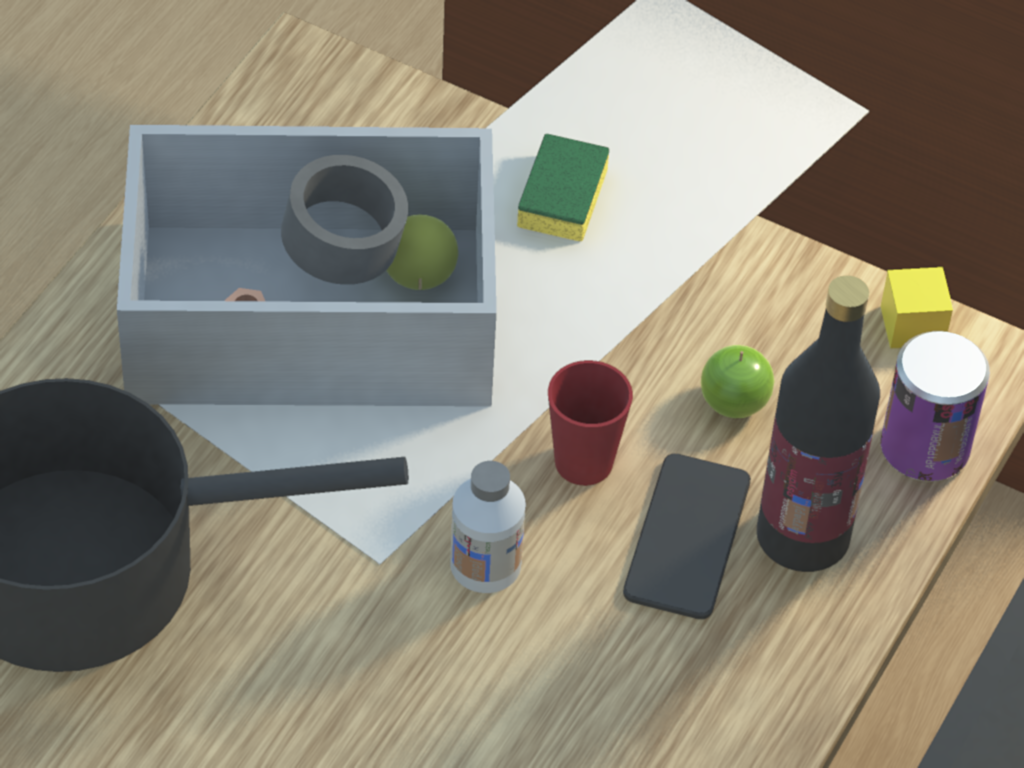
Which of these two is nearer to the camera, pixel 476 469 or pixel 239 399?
pixel 476 469

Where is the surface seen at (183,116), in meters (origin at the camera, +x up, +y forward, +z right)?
(0.308, 3.677, -0.378)

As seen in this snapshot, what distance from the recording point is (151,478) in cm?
253.9

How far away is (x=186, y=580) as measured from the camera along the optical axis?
2494 millimetres

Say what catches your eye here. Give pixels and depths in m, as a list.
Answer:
- cube (915, 304): 2.656 m
- cup (587, 419): 2.592 m

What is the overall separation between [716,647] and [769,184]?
491 mm

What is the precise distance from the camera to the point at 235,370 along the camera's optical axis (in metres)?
2.585

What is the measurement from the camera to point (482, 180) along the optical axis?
262.3cm

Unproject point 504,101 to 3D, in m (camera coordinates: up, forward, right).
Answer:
(0.297, 3.363, -0.008)

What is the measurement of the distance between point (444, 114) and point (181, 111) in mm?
909

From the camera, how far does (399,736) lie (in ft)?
7.969

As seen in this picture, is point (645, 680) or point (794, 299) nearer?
point (645, 680)

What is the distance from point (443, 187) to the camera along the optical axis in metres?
2.701

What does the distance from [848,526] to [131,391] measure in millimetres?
591

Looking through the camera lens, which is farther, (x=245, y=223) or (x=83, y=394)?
(x=245, y=223)

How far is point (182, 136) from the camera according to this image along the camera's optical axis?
2644mm

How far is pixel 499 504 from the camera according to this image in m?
2.446

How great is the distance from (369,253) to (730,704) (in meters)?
0.472
